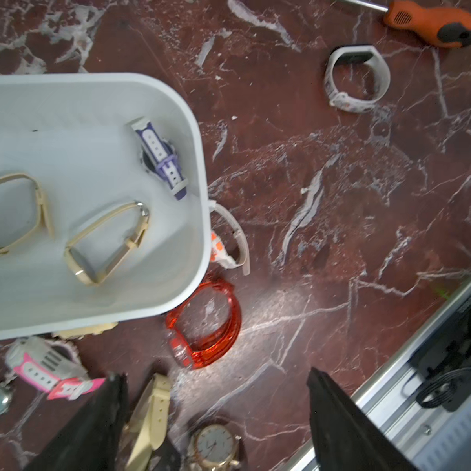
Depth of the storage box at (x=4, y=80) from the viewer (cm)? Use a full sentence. The storage box at (x=4, y=80) sits 18.1 cm from the camera.
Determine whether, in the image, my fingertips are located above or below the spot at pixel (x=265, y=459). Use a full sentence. In the image, the fingertips are above the spot at pixel (x=265, y=459).
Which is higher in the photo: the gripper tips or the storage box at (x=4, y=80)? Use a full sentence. In the photo, the storage box at (x=4, y=80) appears higher than the gripper tips.
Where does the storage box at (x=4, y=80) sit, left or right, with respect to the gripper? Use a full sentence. The storage box at (x=4, y=80) lies to the gripper's left.
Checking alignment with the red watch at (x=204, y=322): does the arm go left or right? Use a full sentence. In this image, the red watch at (x=204, y=322) sits on the gripper's left.
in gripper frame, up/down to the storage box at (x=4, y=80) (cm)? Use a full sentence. On the wrist cam picture, the storage box at (x=4, y=80) is away from where the fingers aim, vertically, by 9.5 cm up.
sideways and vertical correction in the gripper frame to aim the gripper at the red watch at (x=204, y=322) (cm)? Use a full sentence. In the end effector's frame, pointing the fingers straight at the red watch at (x=204, y=322) calls for a shift of 1.2 cm left and 10.3 cm down.
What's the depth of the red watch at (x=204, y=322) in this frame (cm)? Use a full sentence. The camera is separated from the red watch at (x=204, y=322) by 26.2 cm.
